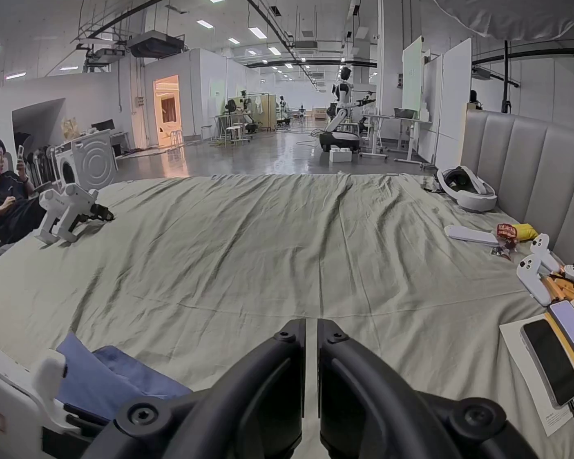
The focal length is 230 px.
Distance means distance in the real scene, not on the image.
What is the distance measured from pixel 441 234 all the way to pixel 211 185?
2.708 ft

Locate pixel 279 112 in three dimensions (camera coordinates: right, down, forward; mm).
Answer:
(-282, -3377, 6231)

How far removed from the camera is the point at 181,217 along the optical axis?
2.135 ft

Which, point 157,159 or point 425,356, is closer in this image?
point 425,356

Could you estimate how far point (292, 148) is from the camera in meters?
4.562

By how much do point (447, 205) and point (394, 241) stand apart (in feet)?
1.107

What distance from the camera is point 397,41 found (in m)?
3.903

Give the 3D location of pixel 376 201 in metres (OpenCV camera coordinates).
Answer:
(0.281, -0.088, 0.689)

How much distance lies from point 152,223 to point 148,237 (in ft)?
0.297

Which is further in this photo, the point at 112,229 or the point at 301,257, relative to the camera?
the point at 112,229

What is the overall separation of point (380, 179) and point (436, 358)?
79.0cm

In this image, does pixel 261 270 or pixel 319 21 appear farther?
pixel 319 21

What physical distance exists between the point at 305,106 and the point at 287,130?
0.954 meters

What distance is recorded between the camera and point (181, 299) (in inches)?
14.24

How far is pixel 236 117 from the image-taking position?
5939 millimetres

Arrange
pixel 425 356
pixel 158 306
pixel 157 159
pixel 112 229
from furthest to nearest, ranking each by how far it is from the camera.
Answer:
pixel 157 159 → pixel 112 229 → pixel 158 306 → pixel 425 356

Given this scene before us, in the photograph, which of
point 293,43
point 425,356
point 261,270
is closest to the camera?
point 425,356

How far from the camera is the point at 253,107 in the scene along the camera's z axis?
6214 mm

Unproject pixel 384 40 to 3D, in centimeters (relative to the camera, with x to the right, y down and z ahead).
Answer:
(219.0, -453.1, 397.9)

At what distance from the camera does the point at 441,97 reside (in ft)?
7.886

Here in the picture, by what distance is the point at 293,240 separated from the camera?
1.679ft

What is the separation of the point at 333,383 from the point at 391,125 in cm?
539.6

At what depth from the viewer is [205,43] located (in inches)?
215.61
